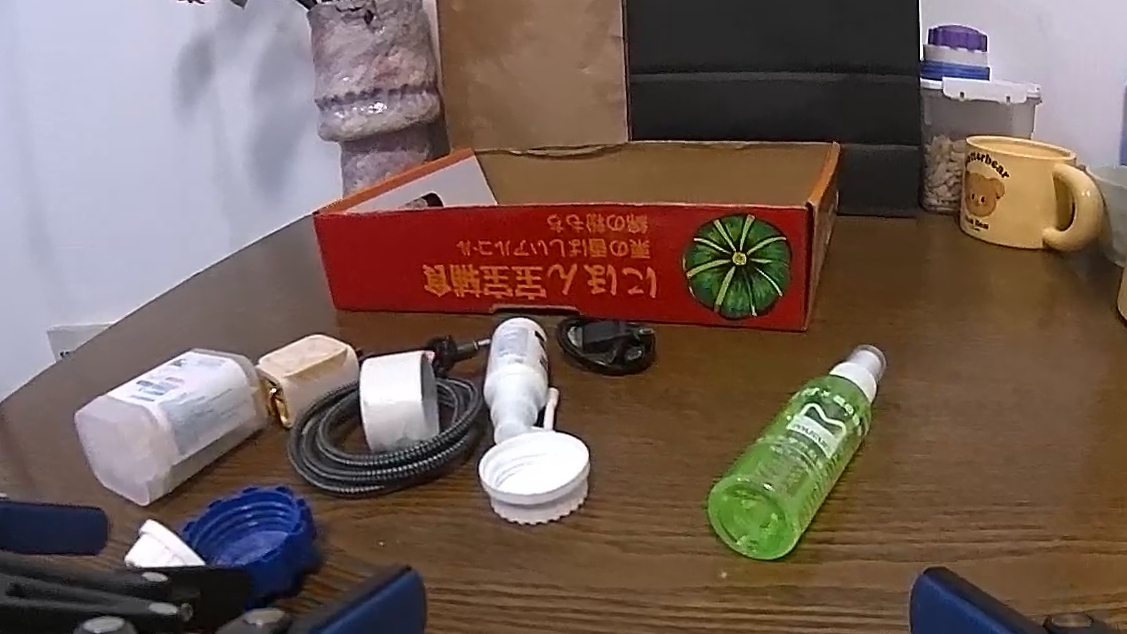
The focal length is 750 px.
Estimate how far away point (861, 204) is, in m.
0.631
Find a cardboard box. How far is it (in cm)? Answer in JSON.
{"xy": [682, 232], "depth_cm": 39.4}
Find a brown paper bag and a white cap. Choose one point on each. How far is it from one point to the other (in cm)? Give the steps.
Brown paper bag: pixel (532, 24), depth ≈ 65.2 cm
White cap: pixel (532, 476), depth ≈ 26.5 cm
Difference in the image plane ≈ 40.2 cm
Depth difference = 65.2 - 26.5 = 38.7 cm
Distance = sqrt(difference in the image plane^2 + depth difference^2) = sqrt(40.2^2 + 38.7^2) = 55.8 cm
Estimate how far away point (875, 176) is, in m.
0.616
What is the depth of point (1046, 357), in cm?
36.9
